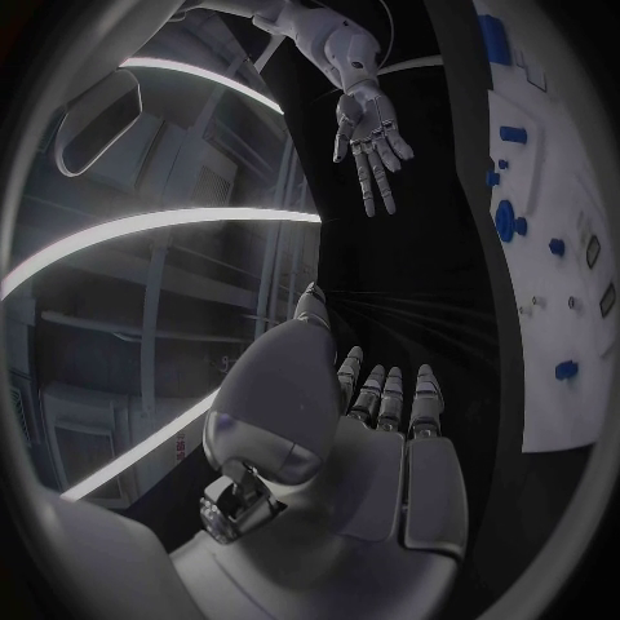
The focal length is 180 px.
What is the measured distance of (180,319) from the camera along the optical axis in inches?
68.09

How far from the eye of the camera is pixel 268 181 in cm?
255.0

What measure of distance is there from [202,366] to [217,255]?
115.2 centimetres

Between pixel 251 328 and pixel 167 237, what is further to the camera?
pixel 251 328

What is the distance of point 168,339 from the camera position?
5.422ft

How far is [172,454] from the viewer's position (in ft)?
4.708

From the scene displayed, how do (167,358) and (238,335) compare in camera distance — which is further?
(238,335)

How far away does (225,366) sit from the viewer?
2177mm

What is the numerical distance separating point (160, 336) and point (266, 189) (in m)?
2.277

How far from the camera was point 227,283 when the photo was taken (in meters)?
2.122

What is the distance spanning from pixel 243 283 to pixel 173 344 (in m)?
1.106

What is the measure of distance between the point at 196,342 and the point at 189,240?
997mm

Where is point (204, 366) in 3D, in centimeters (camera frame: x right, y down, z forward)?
(-139.5, 56.4, 199.7)

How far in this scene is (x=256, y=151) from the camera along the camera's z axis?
2.330 m

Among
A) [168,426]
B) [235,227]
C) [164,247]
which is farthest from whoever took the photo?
[235,227]

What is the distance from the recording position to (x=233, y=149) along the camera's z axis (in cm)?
203.6

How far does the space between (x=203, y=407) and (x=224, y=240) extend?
5.249 ft

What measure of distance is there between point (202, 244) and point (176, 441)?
6.261 ft

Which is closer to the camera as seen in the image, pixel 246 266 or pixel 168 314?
pixel 168 314

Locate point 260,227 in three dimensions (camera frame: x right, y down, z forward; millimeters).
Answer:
(-768, -983, 2415)

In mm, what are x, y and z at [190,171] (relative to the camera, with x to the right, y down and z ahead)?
(-1454, -1342, 1549)

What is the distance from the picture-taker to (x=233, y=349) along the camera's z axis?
2265 millimetres

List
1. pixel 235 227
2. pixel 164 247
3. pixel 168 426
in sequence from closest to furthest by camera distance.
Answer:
pixel 168 426 → pixel 164 247 → pixel 235 227
